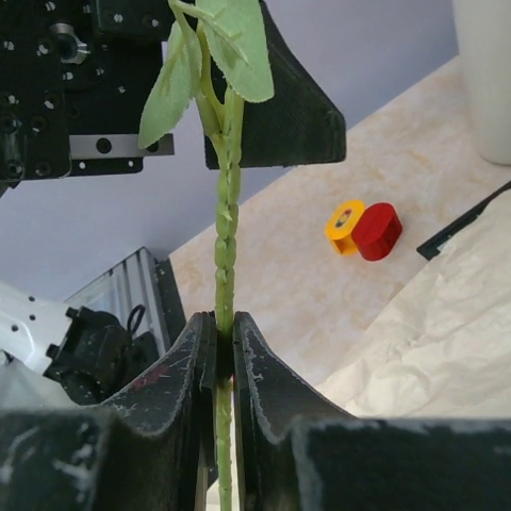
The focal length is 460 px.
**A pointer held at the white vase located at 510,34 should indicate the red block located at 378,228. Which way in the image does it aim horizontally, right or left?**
Left.

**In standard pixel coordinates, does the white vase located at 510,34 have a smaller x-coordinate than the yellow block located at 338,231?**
No.

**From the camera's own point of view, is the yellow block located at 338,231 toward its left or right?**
Right.

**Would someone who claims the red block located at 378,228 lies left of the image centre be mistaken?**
Yes.

